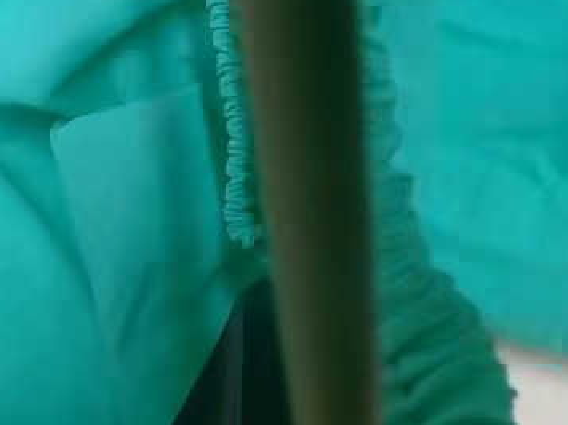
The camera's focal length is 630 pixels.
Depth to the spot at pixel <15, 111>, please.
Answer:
about 11.7 cm
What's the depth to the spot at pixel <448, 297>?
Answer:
about 6.5 cm
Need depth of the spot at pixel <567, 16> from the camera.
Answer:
about 15.1 cm
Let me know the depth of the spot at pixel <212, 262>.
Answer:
about 10.2 cm
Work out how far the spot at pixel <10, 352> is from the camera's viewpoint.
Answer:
about 10.9 cm
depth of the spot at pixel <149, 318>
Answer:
about 10.3 cm
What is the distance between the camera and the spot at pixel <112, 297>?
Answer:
about 10.4 cm
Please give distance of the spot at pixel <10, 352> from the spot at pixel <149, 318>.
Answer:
about 2.8 cm
